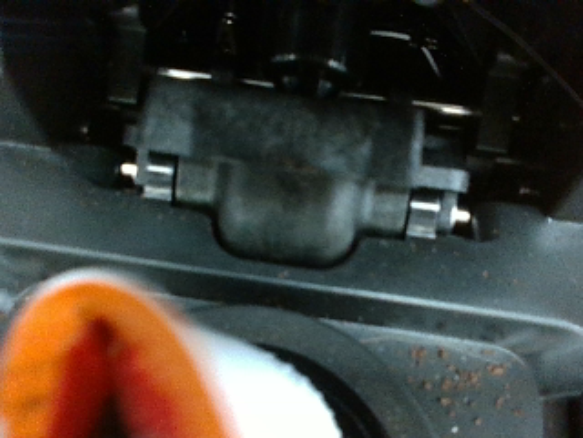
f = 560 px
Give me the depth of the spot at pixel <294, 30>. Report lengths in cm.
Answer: 8.9 centimeters
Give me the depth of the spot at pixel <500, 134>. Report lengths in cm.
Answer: 9.8 centimeters
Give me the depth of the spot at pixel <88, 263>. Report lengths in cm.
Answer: 8.9 centimeters
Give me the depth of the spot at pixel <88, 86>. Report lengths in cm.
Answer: 10.2 centimeters
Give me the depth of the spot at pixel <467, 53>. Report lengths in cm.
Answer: 10.5 centimeters
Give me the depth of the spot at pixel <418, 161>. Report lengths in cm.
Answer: 6.1 centimeters
